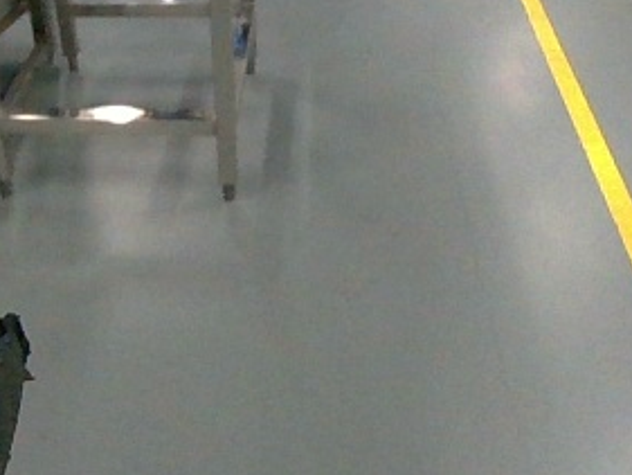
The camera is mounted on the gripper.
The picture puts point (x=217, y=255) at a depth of 1.73 m.
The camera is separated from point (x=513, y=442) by 1.39 m.
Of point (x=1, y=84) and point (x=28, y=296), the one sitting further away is point (x=1, y=84).
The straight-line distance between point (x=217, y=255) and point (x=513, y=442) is 0.65 m.
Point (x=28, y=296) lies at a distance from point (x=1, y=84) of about 0.86 m.
